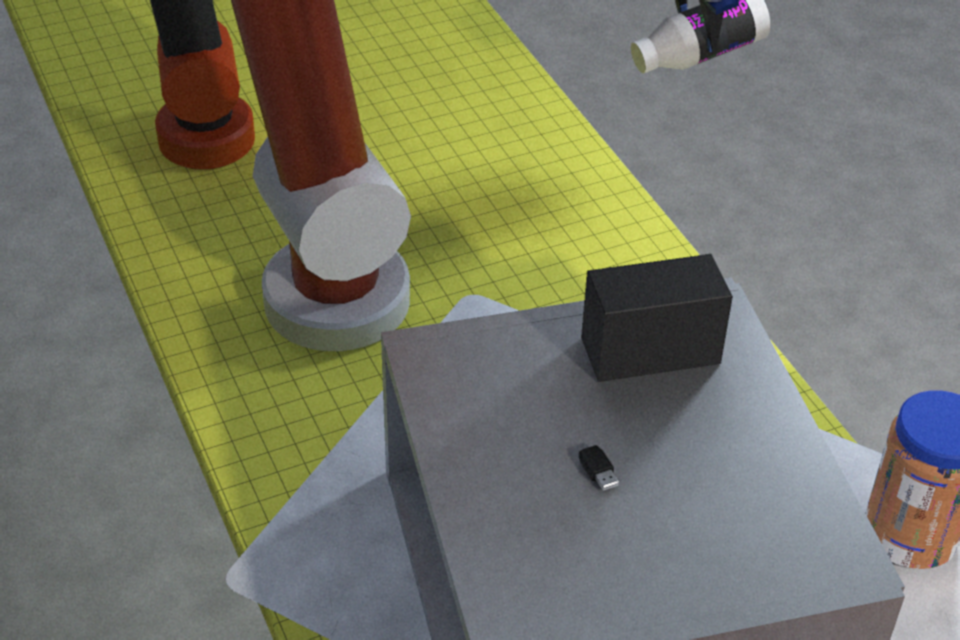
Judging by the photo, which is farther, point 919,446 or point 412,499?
point 412,499

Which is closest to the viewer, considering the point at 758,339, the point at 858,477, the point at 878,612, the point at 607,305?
the point at 878,612

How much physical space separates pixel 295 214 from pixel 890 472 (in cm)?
52.4

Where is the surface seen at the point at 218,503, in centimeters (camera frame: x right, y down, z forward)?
(-21.6, 15.2, 128.6)

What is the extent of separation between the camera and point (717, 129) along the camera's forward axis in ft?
10.422

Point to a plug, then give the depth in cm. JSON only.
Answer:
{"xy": [598, 466], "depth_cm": 107.7}

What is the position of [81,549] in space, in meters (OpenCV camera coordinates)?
(-0.607, 0.350, 2.367)

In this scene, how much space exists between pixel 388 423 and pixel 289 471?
11.4 cm

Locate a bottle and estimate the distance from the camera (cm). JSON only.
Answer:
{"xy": [690, 37], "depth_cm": 141.1}

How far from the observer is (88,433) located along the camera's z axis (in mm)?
2540

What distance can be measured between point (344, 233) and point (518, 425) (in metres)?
0.286

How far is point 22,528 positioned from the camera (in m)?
2.394

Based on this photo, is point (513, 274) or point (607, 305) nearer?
point (607, 305)

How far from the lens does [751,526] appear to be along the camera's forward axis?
105.4 cm

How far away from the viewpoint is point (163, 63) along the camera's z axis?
5.020 ft

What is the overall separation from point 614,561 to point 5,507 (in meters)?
1.627

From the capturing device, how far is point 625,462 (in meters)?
1.094

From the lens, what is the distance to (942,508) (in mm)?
1175

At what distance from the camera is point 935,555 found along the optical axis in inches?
47.84
